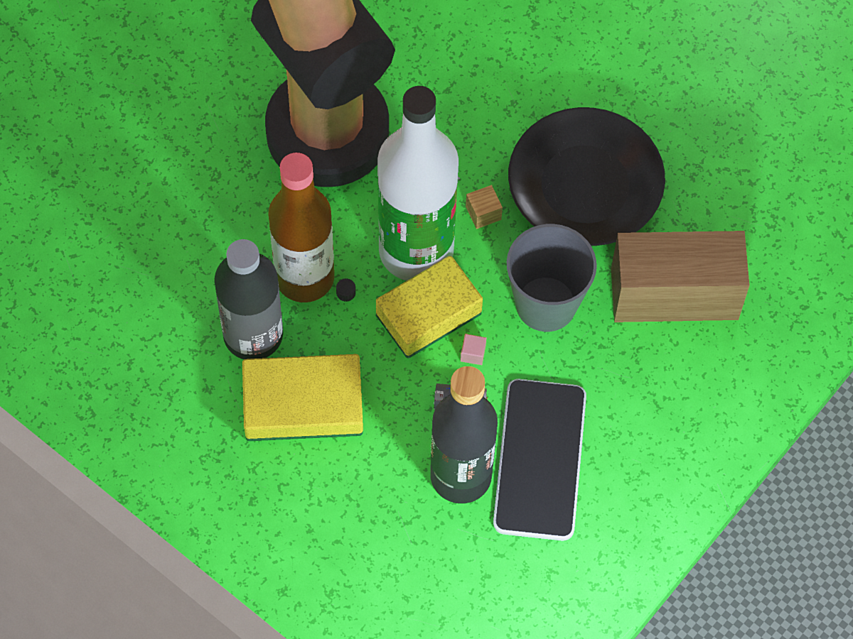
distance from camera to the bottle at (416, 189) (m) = 2.22
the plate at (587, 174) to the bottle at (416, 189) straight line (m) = 0.28
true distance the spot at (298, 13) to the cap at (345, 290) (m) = 0.33
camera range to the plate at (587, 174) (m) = 2.44
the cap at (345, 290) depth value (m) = 2.37
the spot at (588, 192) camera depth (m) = 2.43
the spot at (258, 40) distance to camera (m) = 2.51
